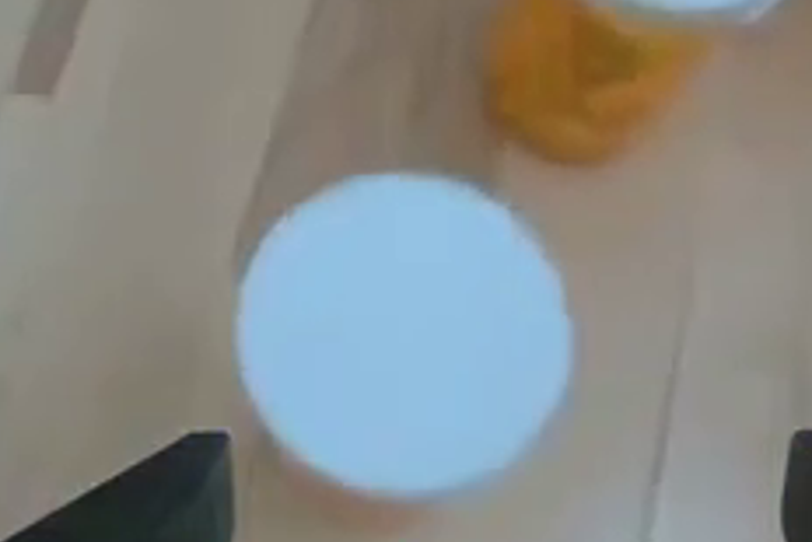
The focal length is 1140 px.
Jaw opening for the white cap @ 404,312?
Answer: 44 millimetres.
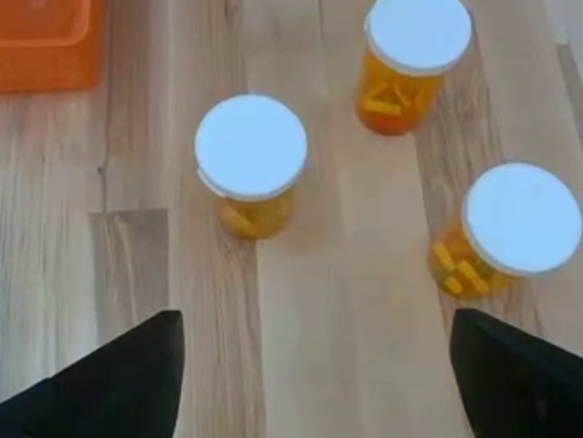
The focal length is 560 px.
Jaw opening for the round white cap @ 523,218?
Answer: 44 millimetres.
